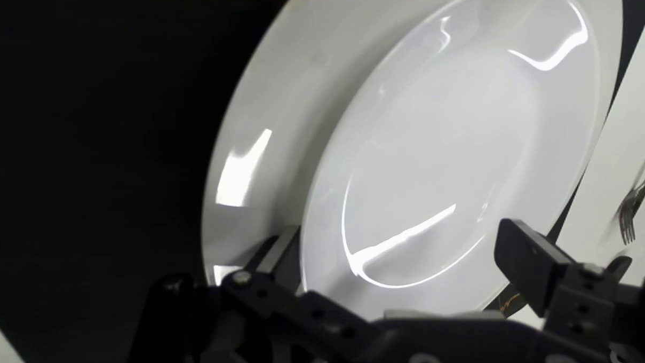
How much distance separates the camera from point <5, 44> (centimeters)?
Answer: In camera coordinates, point <5, 44> has a depth of 10.4 centimeters.
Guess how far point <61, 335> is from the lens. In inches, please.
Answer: In camera coordinates, point <61, 335> has a depth of 6.0 inches.
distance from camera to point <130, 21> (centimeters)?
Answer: From the lens, point <130, 21> is about 11.4 centimeters away.
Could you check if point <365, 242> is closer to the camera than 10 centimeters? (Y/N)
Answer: N
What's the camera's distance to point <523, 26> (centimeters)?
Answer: The depth of point <523, 26> is 16.7 centimeters.
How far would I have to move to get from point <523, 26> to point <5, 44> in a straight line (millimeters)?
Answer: From point <523, 26> to point <5, 44> it is 182 millimeters.
